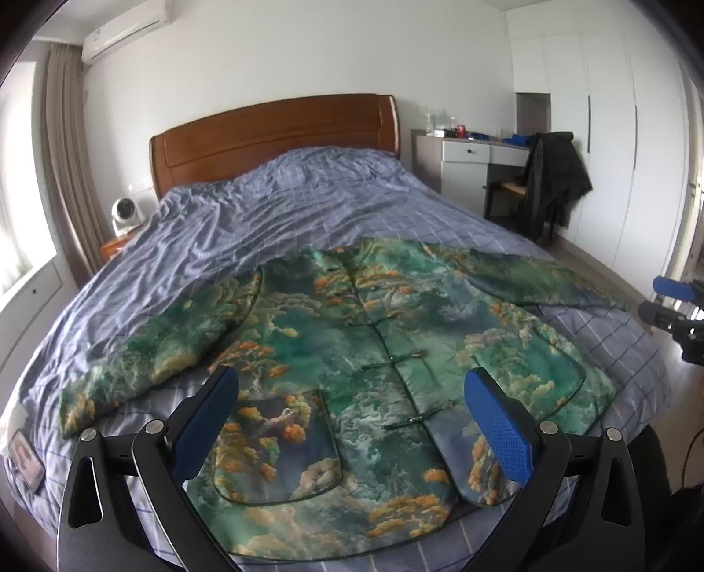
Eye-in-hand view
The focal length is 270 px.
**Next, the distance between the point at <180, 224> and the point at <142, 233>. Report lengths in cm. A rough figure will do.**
About 22 cm.

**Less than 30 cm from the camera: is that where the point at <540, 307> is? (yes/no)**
No.

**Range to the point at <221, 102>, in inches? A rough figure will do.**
About 56 in.

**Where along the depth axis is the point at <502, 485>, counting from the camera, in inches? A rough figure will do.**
About 7 in.

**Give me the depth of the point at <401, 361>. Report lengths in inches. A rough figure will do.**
About 14 in.

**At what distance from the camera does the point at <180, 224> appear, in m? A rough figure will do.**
About 1.09 m.

